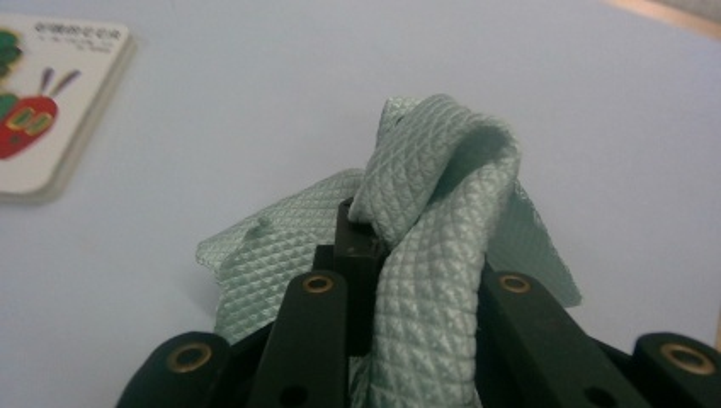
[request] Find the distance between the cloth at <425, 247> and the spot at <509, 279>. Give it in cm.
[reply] 1.8 centimeters
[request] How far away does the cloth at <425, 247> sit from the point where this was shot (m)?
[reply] 0.077 meters
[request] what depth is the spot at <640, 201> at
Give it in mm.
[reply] 196 millimeters
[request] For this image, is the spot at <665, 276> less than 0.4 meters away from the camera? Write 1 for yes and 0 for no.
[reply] 1
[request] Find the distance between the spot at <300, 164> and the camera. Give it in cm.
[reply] 19.9 centimeters
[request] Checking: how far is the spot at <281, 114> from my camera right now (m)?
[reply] 0.216 meters
